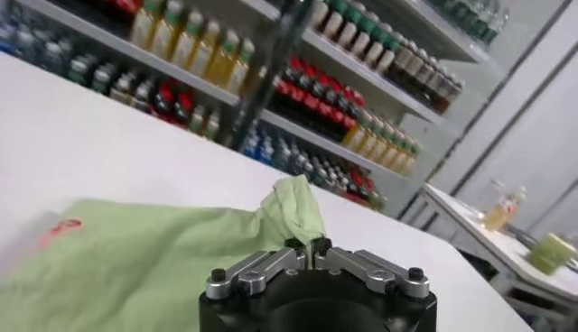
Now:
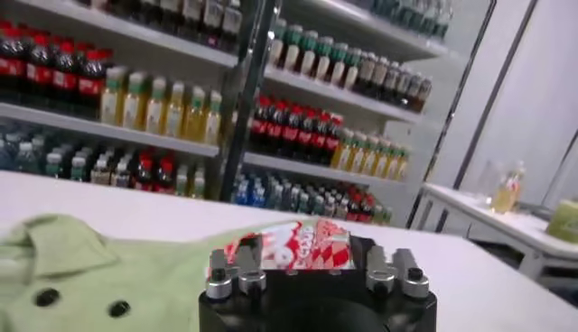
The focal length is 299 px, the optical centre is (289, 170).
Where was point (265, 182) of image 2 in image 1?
[274, 142]
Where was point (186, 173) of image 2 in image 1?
[202, 114]
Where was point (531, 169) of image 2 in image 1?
[530, 196]
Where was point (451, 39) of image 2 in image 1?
[495, 49]
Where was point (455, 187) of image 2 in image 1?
[453, 194]
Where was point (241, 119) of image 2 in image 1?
[268, 75]
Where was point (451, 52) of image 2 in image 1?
[491, 62]
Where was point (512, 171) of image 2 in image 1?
[512, 195]
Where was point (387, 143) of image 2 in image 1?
[401, 136]
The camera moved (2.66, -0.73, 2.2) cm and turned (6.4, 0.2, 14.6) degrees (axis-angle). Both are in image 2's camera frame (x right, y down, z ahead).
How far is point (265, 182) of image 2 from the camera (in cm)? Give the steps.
Same point in image 1: (274, 142)
Lens distortion: small
With the camera's turn undone = (274, 142) rotated by (-6.4, -0.2, -14.6) degrees = (271, 180)
Parallax in x = 271 − 265 = 6 px, too small to triangulate
Depth ≈ 144.4 cm
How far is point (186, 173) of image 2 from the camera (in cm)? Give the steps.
Same point in image 1: (202, 114)
Lens distortion: small
With the camera's turn undone = (202, 114) rotated by (-6.4, -0.2, -14.6) degrees = (195, 171)
Parallax in x = 195 − 186 = 9 px, too small to triangulate
Depth ≈ 127.2 cm
